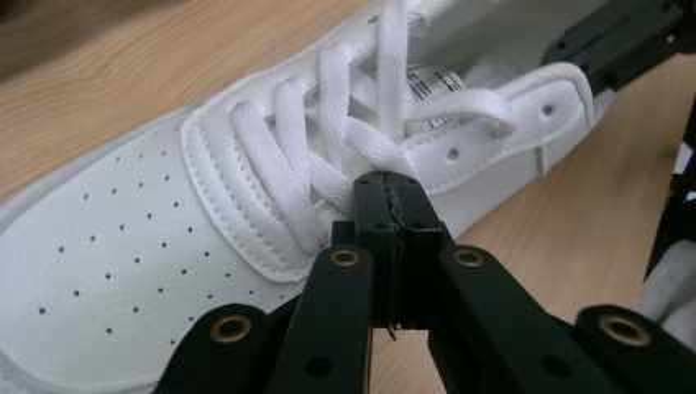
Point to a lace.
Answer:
(329, 176)

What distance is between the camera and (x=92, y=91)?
0.159 meters

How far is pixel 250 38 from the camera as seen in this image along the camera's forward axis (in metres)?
0.195

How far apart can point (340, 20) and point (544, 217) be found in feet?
0.579

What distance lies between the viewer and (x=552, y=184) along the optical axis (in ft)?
0.766

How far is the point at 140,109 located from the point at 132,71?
0.068ft

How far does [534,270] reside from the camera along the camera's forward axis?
0.206 metres

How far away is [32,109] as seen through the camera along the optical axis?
149 millimetres

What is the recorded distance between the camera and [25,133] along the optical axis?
145mm

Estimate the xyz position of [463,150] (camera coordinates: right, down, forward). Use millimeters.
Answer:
(42, -17, 129)

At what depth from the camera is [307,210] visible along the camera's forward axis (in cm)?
10.1

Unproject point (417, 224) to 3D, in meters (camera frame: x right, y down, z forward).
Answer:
(0.016, 0.006, 0.081)

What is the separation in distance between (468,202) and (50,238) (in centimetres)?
14.3

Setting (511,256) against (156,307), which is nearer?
(156,307)

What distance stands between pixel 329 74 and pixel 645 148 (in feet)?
0.954

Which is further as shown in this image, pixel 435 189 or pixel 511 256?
pixel 511 256

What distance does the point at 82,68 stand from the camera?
0.161 meters

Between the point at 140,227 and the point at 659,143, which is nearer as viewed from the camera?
the point at 140,227
